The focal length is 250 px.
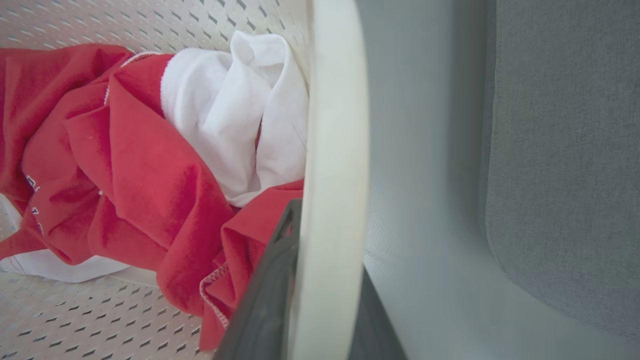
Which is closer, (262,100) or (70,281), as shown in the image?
(262,100)

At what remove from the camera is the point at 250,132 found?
0.15 m

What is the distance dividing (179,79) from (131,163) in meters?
0.05

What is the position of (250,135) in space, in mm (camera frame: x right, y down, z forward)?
(-44, -41, 152)

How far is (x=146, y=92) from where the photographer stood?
0.465 feet

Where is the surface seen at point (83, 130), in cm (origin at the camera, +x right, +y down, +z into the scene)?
(-13.6, -4.0, 13.3)

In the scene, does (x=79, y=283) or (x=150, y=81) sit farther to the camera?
(x=79, y=283)

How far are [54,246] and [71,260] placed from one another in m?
0.01

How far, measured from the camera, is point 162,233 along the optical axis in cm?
13.6

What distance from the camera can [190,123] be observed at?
140mm

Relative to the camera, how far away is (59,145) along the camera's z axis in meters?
0.15

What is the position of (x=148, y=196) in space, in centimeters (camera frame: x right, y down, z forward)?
(-9.4, -0.2, 13.0)

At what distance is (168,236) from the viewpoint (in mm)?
138

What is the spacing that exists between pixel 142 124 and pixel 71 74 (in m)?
0.08

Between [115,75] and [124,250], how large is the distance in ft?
0.36

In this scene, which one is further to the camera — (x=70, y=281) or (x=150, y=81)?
(x=70, y=281)

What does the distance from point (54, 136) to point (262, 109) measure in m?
0.14

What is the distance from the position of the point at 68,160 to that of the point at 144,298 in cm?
11.0

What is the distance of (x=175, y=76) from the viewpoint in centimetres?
13.6

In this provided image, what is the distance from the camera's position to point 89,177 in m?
0.14

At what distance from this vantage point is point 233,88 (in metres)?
0.14
